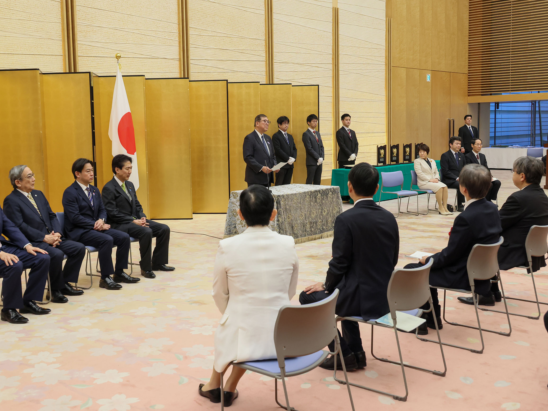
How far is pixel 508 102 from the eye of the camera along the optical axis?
16.6 m

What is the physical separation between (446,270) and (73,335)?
260 centimetres

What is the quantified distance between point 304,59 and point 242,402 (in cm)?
955

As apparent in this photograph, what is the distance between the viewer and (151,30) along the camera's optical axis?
8771 mm

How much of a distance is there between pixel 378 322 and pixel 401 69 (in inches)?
486

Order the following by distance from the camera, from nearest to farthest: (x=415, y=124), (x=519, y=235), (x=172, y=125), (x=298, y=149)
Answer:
(x=519, y=235)
(x=172, y=125)
(x=298, y=149)
(x=415, y=124)

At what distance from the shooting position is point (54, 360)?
3396mm

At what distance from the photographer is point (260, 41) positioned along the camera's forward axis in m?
10.5

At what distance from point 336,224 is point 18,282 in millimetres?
2565

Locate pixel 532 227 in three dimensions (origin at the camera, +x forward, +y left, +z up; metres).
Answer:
(4.10, -1.90, -0.17)

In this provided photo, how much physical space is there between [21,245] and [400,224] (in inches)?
218

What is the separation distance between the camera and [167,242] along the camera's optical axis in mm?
5688

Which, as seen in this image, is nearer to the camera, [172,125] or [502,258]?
[502,258]

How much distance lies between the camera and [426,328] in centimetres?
382

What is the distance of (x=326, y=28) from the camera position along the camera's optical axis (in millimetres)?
11967

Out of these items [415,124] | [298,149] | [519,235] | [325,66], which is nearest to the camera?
[519,235]

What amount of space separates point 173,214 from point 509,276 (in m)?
5.13

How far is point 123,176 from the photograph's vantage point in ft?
18.1

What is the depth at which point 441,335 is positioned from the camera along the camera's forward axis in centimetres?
380

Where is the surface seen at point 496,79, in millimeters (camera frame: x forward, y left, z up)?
(16275, -6542, 3713)

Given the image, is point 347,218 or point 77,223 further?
point 77,223

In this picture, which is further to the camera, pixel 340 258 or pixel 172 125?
pixel 172 125

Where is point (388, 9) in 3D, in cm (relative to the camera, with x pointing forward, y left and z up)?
(1382, -287, 490)
